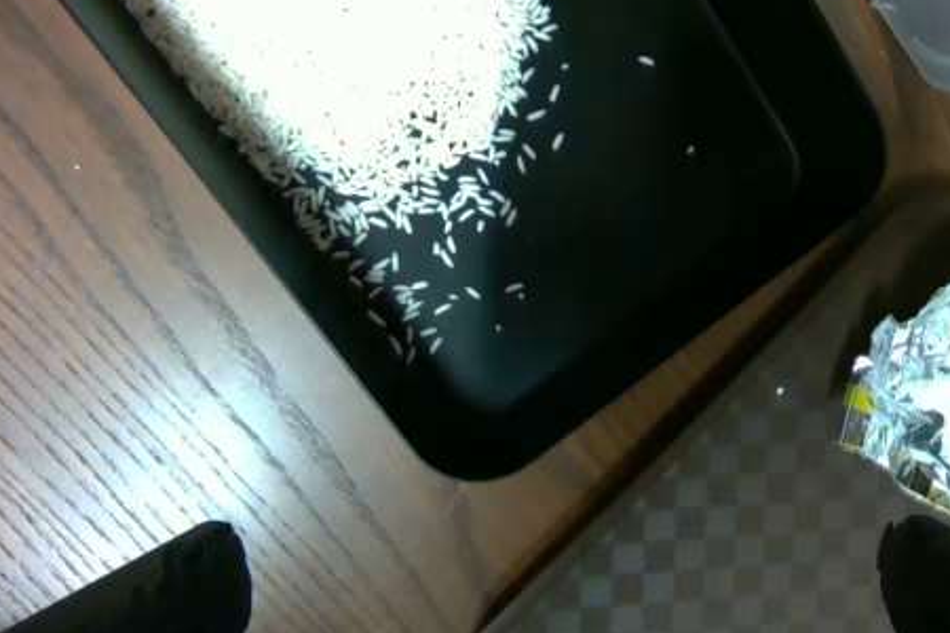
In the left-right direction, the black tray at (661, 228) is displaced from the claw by 3.8 centimeters to the right.
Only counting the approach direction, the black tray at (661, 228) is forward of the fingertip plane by 17.2 centimeters.
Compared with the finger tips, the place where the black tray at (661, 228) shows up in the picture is higher.
